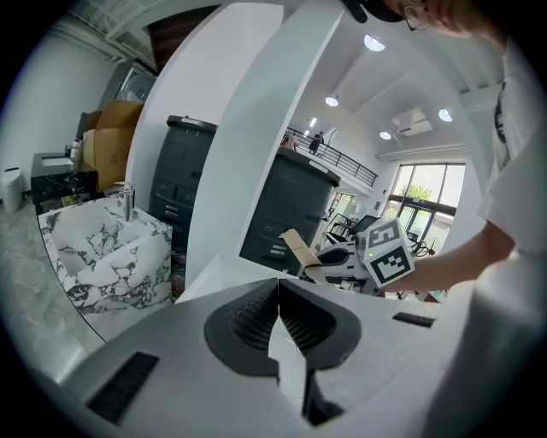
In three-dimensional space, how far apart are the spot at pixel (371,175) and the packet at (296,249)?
approx. 796 cm
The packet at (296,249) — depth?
approx. 24 cm
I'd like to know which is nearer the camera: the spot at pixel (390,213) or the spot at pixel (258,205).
the spot at pixel (258,205)
